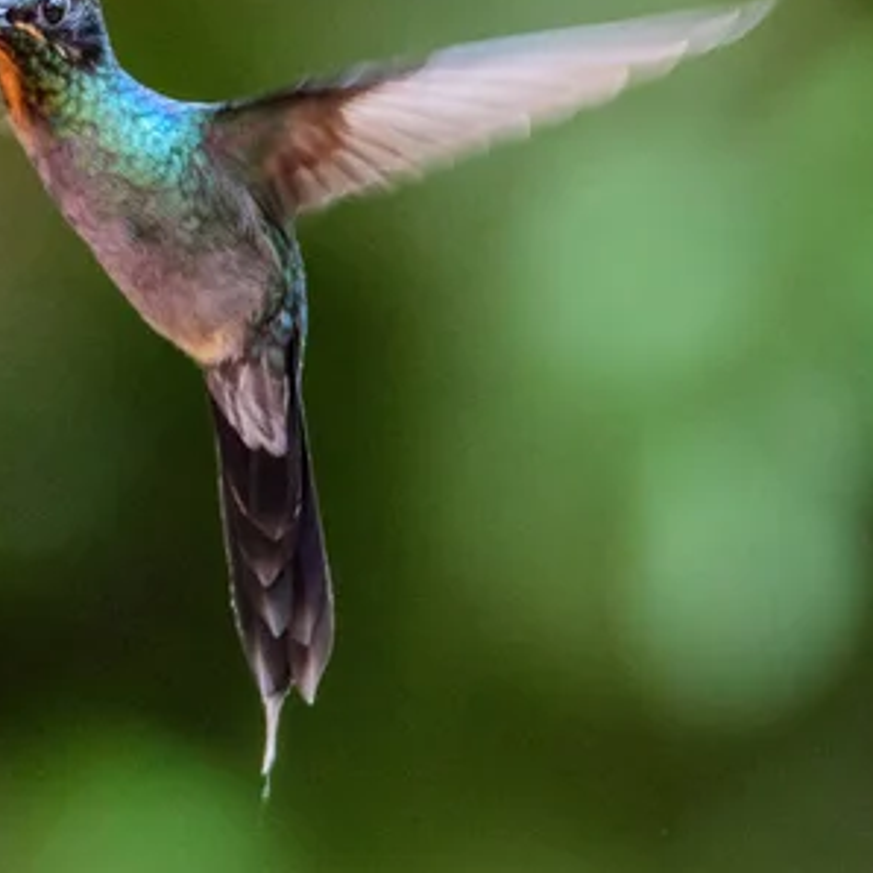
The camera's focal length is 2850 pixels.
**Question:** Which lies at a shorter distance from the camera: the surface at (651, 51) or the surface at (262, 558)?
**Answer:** the surface at (651, 51)

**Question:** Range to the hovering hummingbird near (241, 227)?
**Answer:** 0.357 m

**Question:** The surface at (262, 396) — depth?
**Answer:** 0.373 m

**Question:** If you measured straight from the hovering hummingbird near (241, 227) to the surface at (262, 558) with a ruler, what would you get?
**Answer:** 0.045 m

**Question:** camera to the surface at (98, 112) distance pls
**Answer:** 0.331 m

